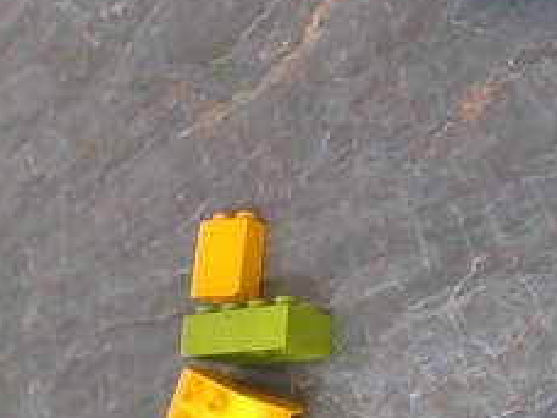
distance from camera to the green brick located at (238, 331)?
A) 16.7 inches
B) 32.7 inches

A

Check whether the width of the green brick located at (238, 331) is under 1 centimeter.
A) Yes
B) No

B

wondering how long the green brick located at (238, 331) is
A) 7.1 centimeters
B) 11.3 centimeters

A

